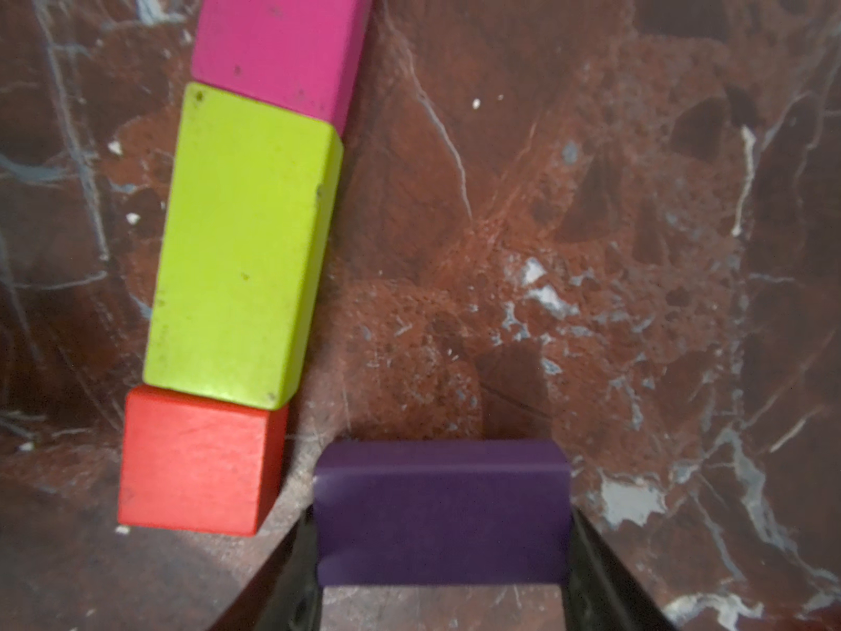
Prompt: Compute the x-y correction (tool frame, no approach) needed to point the gripper at the purple block at (436, 511). Give it in metres. Count left and down as positive.
Response: (0.002, -0.012)

Prompt: How far must the end effector travel sideways and vertically to aim directly at the red block at (201, 448)? Give it in metres. Use signs: + is left and down.
Response: (0.054, -0.028)

Prompt: remaining gripper advance to the magenta block at (278, 51)? Give it in metres.
Response: 0.023

Prompt: How far must the end effector travel sideways and vertically to aim directly at the magenta block at (278, 51)? Give it in metres. Count left and down as positive.
Response: (0.034, -0.101)

Prompt: In this wrist-cam shot, is the lime green block at (257, 161) right of the fingers?
Response: No.

Prompt: how far is the lime green block at (257, 161) in front of gripper along the direction its pointing
Give it in metres.
Response: 0.016

Prompt: How much up or down, in end-effector terms, separates the jaws' aim from the lime green block at (257, 161)? Give it in metres. Positive means down.
Response: -0.082

